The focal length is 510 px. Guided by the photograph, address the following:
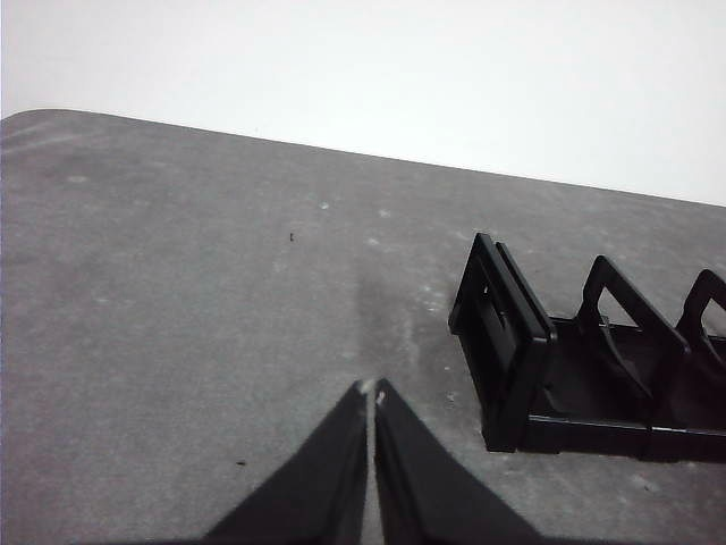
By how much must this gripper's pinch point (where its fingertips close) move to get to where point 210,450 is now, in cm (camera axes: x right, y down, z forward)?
(-8.1, 5.9, 13.5)

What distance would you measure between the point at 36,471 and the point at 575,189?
70.6 cm

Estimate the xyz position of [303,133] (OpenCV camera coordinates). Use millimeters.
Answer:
(-93, -191, 705)

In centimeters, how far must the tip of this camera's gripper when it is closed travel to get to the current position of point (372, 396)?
1.3

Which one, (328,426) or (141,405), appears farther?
(141,405)

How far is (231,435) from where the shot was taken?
268 millimetres

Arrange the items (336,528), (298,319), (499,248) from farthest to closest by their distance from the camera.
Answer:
(298,319)
(499,248)
(336,528)

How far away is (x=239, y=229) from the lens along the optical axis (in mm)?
464

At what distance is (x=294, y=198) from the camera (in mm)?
546

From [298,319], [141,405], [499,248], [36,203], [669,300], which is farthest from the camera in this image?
[669,300]

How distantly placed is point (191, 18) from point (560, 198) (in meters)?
0.52

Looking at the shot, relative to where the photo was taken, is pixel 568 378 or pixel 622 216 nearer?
pixel 568 378

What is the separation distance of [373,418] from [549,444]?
10.7cm

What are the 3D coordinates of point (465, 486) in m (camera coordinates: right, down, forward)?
(0.014, 0.032, 0.077)

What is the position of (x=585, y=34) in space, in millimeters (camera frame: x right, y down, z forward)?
(268, -298, 647)

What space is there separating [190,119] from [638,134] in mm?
609

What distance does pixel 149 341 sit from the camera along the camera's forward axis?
31.9 cm

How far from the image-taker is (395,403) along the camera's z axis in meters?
0.11

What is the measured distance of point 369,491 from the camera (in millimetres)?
253

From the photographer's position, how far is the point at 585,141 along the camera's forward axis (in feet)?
2.34

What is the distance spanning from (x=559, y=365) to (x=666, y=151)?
1.695 ft

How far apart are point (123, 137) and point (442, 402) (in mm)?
515

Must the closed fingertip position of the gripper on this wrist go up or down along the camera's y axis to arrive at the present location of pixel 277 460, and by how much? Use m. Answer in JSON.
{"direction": "down", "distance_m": 0.064}

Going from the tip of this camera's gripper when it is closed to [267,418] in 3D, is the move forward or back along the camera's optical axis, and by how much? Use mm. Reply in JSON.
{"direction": "forward", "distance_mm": 158}

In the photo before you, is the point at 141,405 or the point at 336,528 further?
the point at 141,405

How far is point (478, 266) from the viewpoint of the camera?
0.34 metres

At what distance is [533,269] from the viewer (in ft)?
1.62
